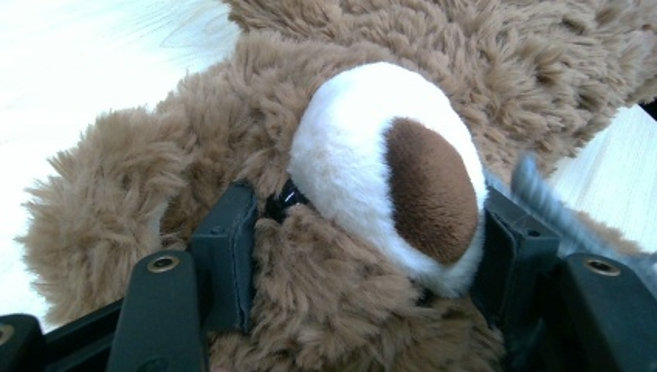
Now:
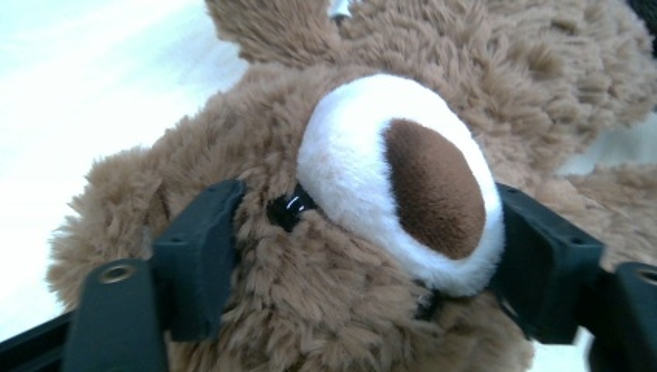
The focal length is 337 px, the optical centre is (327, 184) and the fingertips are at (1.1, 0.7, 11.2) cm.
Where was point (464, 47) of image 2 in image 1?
[472, 36]
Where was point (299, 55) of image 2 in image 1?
[296, 24]
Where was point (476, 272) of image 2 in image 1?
[462, 276]
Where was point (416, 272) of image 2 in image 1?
[406, 272]
